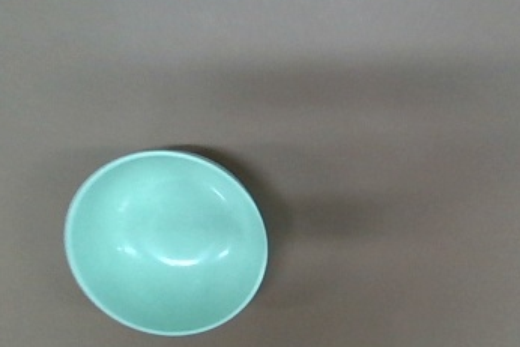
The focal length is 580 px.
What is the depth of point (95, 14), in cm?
39.1
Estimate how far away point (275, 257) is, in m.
0.453
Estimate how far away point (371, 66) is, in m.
0.404
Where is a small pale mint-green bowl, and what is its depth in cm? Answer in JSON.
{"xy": [166, 238], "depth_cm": 43.9}
